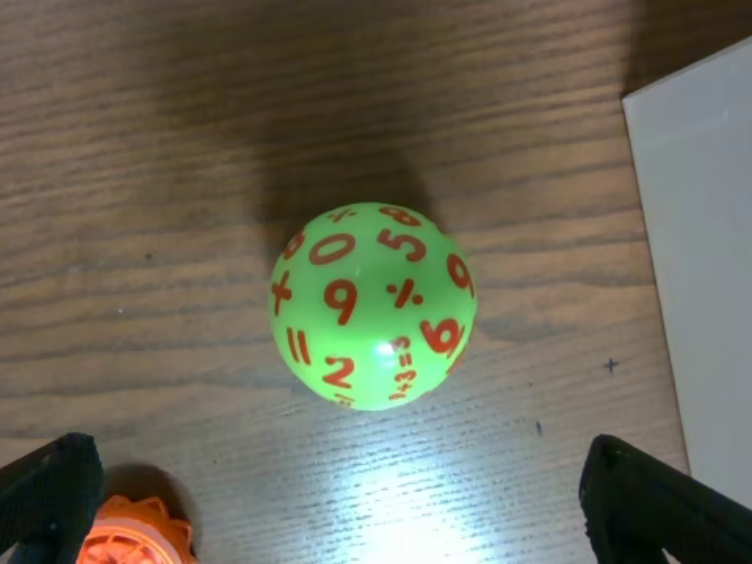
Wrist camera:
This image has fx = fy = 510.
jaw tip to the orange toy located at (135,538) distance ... 0.127 meters
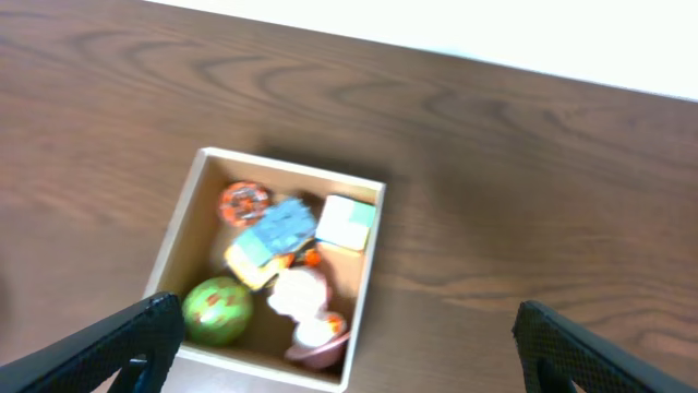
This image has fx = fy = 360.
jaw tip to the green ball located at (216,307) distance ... 0.291 meters
